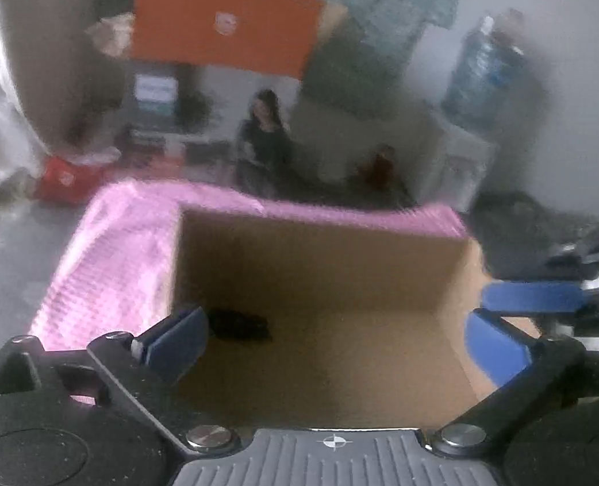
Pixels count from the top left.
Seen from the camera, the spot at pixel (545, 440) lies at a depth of 55 millimeters.
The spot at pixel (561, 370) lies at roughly 76 millimeters from the camera.
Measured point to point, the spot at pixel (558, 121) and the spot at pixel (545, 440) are 2113 millimeters apart.
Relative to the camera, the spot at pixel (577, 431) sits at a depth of 55 millimeters.
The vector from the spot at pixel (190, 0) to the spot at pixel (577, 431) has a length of 962 millimeters.
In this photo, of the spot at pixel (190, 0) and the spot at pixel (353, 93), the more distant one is the spot at pixel (353, 93).
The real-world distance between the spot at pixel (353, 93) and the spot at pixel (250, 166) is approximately 725 millimeters.
